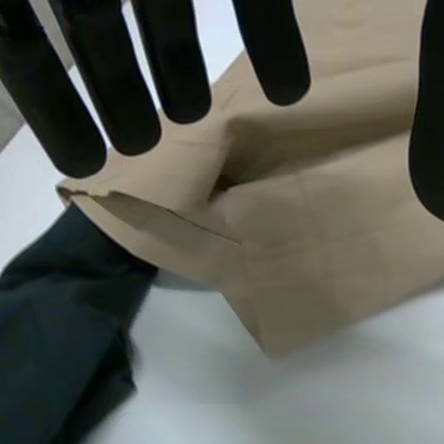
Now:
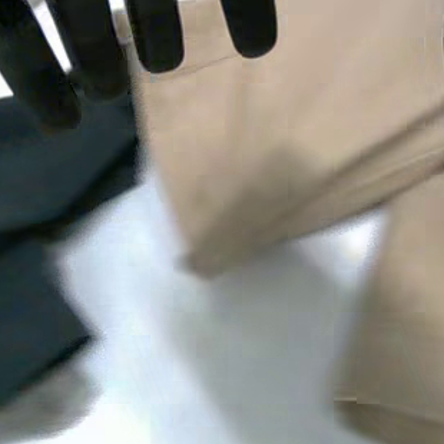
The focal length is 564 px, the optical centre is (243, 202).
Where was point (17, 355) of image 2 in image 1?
out of view
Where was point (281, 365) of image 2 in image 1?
out of view
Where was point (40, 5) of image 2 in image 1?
out of view
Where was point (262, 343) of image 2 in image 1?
out of view
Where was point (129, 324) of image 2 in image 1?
out of view
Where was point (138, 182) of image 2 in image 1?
[131, 392]
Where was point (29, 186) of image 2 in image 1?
out of view
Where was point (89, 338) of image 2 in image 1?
out of view
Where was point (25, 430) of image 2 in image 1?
out of view
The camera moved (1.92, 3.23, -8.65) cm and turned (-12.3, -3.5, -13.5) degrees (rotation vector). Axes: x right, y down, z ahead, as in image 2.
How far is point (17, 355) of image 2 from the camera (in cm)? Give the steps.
Match in image 1: out of view, so can't triangulate
Depth by eye ≈ 29.5 cm
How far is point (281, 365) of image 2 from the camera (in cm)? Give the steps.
Match in image 1: out of view, so can't triangulate
Depth by eye ≈ 25.7 cm
